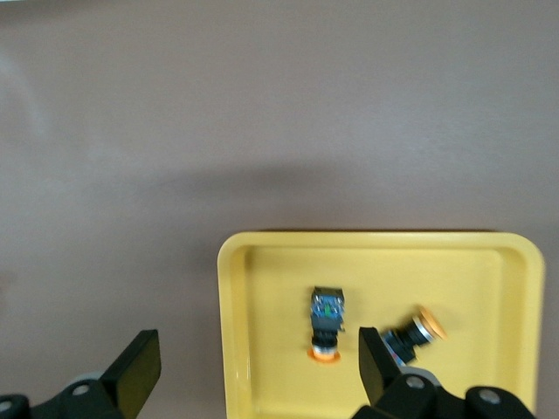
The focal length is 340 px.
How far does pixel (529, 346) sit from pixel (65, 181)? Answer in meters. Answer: roughly 0.562 meters
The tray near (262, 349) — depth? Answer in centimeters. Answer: roughly 41.6 centimeters
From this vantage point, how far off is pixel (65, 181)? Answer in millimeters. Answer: roughly 429 millimeters
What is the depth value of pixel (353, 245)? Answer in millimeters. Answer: roughly 377 millimeters
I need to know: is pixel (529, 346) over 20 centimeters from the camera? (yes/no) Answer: yes
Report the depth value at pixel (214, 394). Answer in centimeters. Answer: roughly 43.5 centimeters
